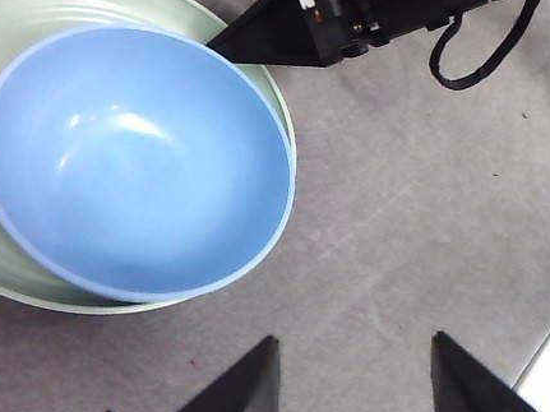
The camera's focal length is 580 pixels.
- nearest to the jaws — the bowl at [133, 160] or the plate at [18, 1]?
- The bowl
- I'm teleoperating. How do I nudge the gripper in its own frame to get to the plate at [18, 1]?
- 17.3 cm left, 6.8 cm up, 20.9 cm forward
